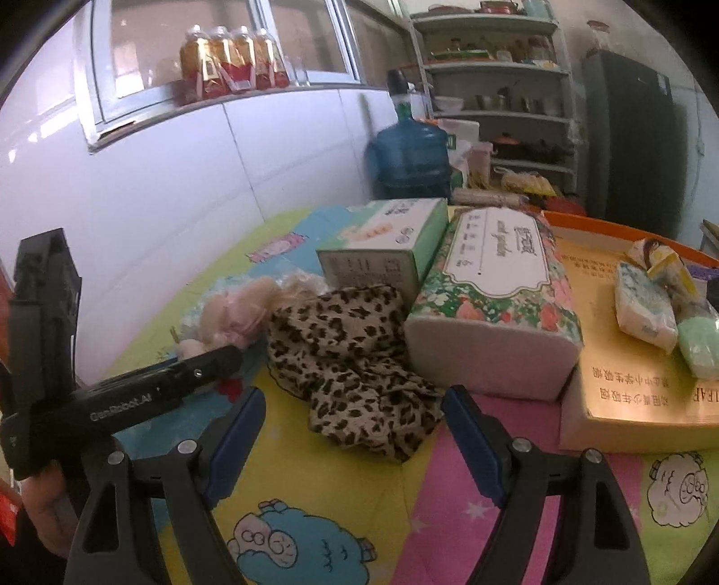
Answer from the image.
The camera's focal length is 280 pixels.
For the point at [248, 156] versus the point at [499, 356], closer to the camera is the point at [499, 356].
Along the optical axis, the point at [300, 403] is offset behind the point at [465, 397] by 2.6 in.
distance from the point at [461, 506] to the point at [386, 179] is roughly 38.1 in
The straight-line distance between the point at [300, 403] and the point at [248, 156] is 19.0 in.
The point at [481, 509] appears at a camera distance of 3.6 in.
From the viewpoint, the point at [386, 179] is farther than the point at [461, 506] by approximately 31.1 in.
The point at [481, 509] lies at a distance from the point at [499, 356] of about 2.8 in.
